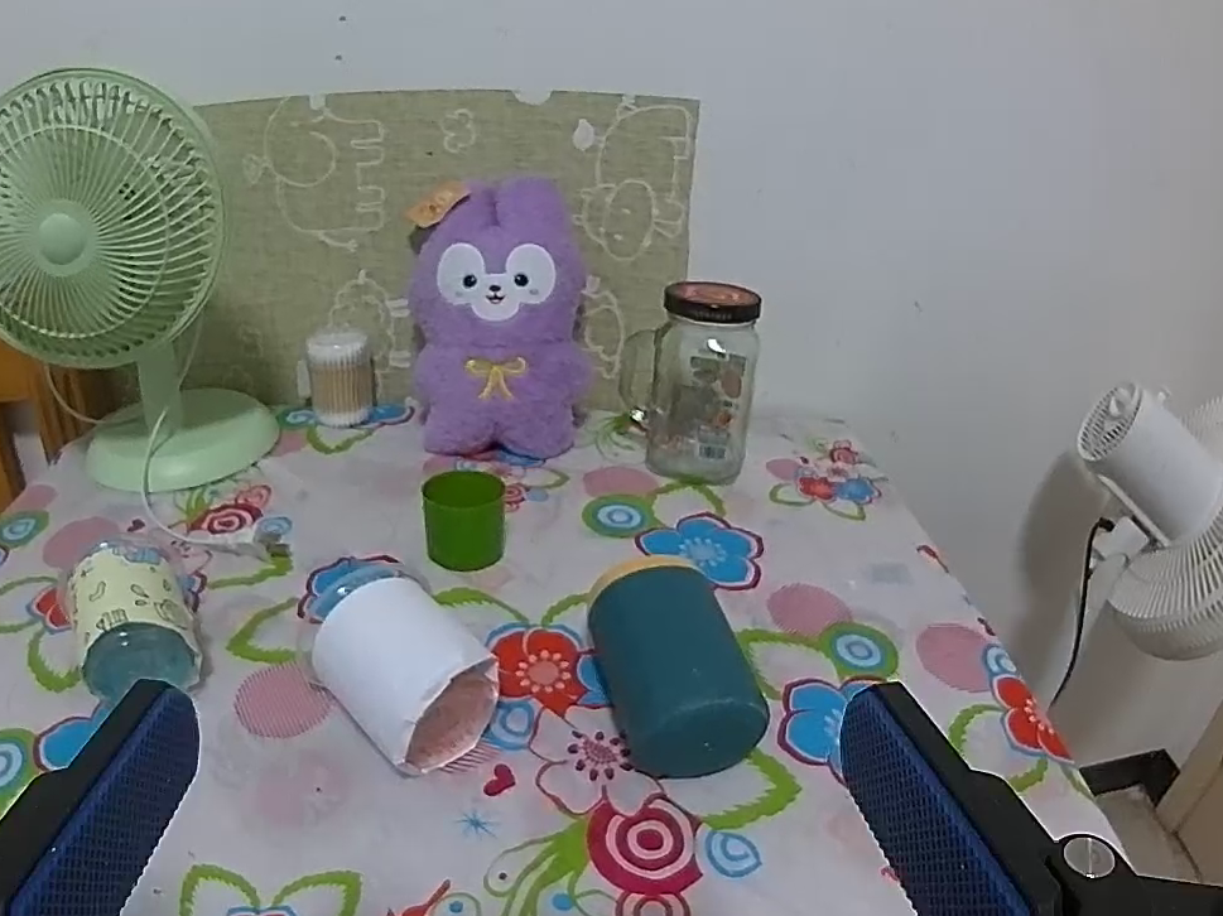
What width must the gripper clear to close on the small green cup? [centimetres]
4.8 cm
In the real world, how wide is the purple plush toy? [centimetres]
12.4 cm
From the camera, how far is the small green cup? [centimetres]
50.0 cm
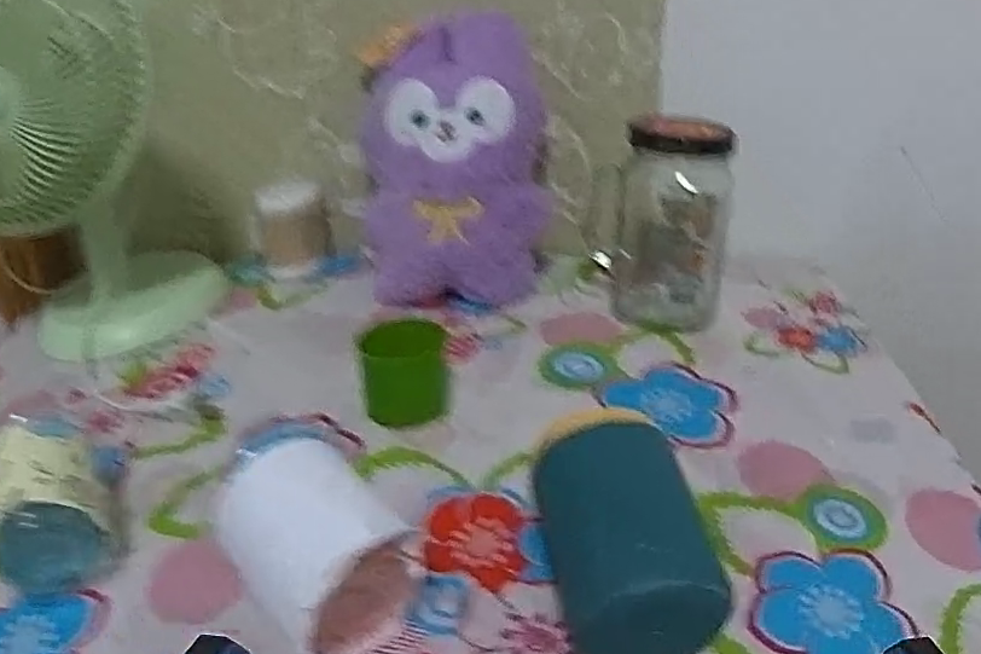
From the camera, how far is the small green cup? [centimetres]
39.3 cm
